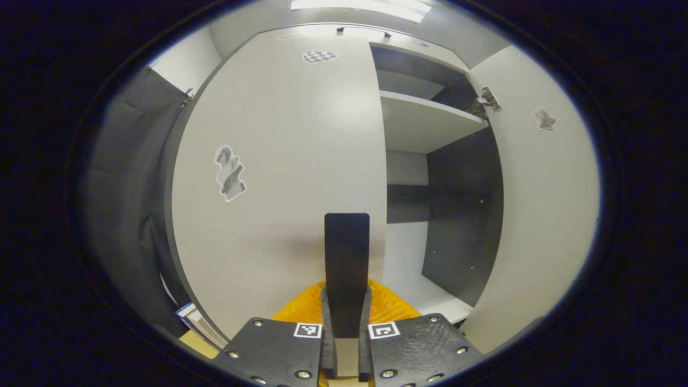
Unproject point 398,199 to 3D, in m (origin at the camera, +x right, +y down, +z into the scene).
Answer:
(0.163, 0.011, 0.476)

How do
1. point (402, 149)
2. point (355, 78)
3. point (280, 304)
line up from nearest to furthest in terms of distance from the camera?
point (280, 304) → point (355, 78) → point (402, 149)

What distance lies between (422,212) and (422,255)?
0.155 meters

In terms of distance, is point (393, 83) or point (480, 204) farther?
point (393, 83)

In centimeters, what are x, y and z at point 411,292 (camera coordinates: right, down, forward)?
(19.2, 30.0, 37.4)

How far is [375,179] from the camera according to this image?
150 millimetres

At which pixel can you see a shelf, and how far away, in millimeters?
(424, 121), 266 millimeters

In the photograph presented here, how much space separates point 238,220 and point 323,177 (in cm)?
9.3

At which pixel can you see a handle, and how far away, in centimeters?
[346, 269], 11.3 centimeters

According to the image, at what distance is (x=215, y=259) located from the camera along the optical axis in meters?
0.135

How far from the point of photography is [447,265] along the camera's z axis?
1.150 ft

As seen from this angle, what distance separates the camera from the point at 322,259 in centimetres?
14.2

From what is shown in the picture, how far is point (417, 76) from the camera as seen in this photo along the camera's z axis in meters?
0.289

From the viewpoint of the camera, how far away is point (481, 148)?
251 millimetres

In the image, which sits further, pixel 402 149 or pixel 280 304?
pixel 402 149

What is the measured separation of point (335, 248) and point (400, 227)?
40.5cm

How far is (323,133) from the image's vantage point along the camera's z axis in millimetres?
150

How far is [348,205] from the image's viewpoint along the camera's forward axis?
0.480 feet

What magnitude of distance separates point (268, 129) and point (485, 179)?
374 millimetres
